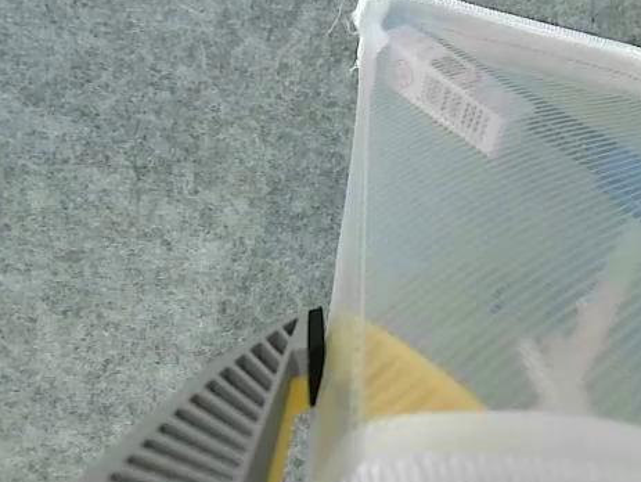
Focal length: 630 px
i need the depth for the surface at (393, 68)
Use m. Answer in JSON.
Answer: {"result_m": 0.179}
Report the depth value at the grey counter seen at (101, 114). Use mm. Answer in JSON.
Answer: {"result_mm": 188}
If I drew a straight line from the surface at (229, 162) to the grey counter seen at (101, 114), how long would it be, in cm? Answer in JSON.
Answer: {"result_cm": 3.9}
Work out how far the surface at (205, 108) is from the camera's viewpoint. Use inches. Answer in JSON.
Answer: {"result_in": 7.4}
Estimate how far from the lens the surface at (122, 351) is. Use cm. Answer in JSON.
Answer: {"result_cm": 19.7}
